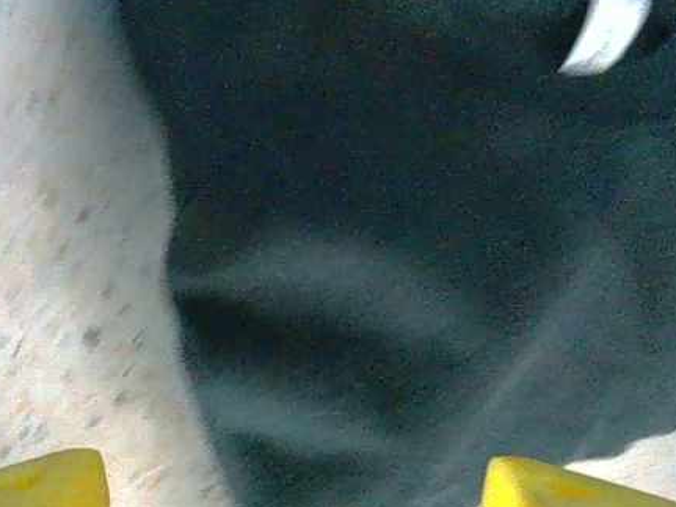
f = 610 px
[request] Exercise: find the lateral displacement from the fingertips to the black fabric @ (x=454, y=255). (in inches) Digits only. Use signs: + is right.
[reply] +1.4
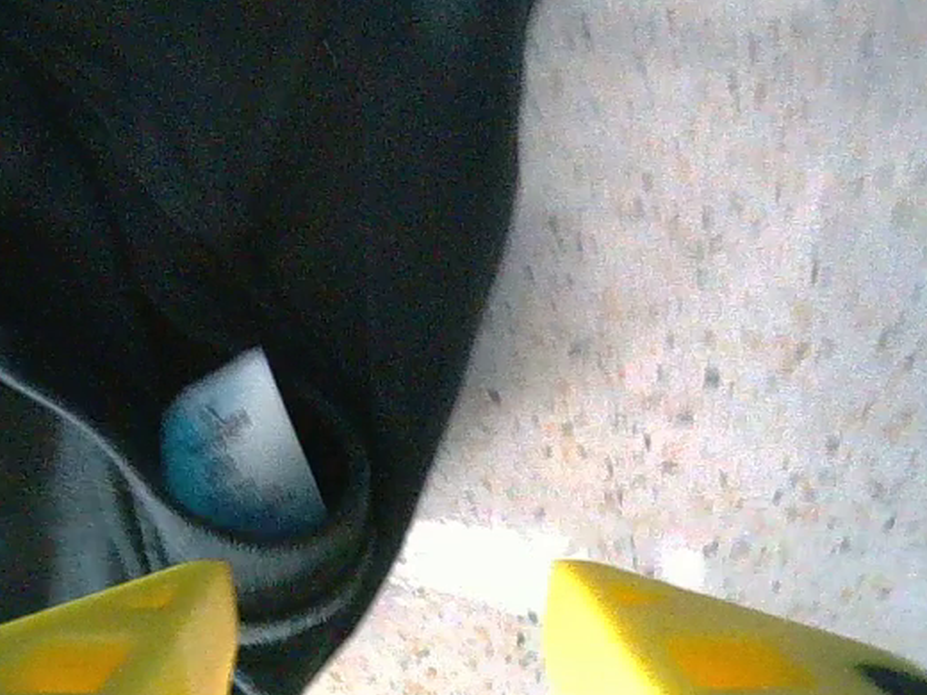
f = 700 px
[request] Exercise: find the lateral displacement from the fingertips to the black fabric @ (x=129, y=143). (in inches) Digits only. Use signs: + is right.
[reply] -2.3
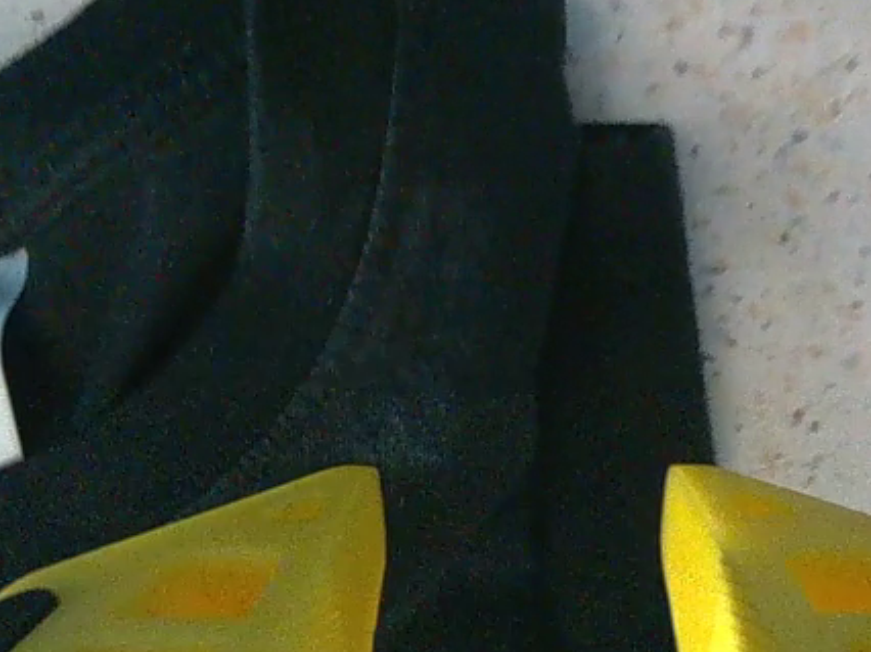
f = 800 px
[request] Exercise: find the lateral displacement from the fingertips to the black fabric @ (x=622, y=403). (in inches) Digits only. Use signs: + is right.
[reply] +0.7
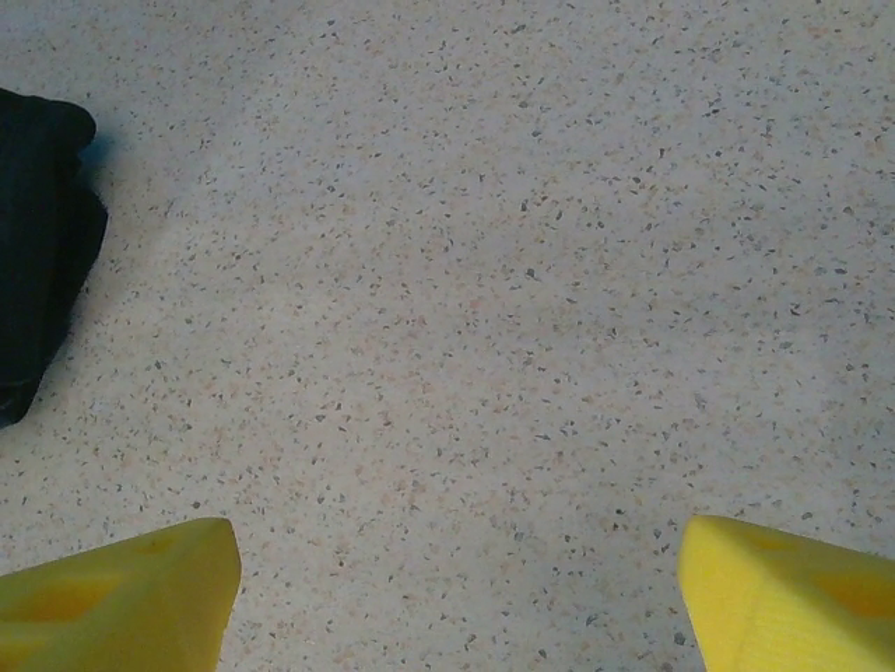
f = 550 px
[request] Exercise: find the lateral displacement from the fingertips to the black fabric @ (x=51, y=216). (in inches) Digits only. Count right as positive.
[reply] -8.1
